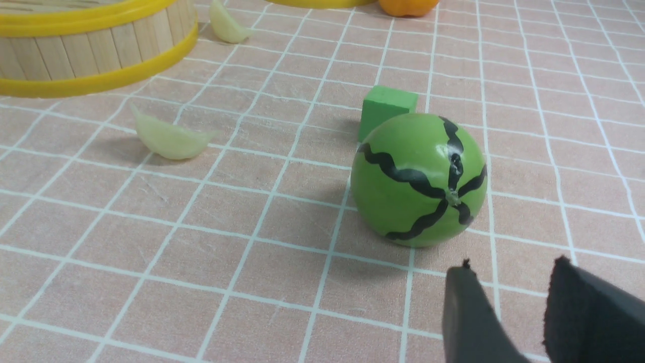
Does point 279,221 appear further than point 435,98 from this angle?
No

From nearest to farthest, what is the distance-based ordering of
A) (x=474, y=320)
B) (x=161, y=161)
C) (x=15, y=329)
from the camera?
(x=474, y=320) → (x=15, y=329) → (x=161, y=161)

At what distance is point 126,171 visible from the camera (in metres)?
0.288

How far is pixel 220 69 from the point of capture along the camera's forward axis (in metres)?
0.385

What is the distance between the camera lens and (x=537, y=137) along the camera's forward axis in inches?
12.79

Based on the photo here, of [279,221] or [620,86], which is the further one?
[620,86]

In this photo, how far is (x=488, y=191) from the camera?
282mm

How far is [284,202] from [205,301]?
7.6cm

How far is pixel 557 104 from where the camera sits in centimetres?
35.7

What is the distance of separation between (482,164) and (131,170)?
0.209 metres

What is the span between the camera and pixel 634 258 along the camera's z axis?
0.246m

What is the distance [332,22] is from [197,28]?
0.132 metres

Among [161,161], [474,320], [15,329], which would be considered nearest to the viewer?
[474,320]

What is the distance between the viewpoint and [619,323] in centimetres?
9.3

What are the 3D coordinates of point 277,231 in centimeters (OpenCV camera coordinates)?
(-2.4, 2.5, 25.4)

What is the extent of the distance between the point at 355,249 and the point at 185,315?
0.091 m

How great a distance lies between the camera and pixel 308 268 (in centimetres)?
23.5

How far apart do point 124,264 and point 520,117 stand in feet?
0.941

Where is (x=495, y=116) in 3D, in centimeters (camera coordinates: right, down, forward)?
(13.0, -5.3, 34.3)

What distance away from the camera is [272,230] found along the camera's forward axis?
0.254m

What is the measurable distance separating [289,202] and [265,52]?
0.637 feet

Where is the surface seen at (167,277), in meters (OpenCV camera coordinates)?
(-0.077, 0.045, 0.230)

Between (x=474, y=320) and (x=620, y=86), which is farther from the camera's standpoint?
(x=620, y=86)
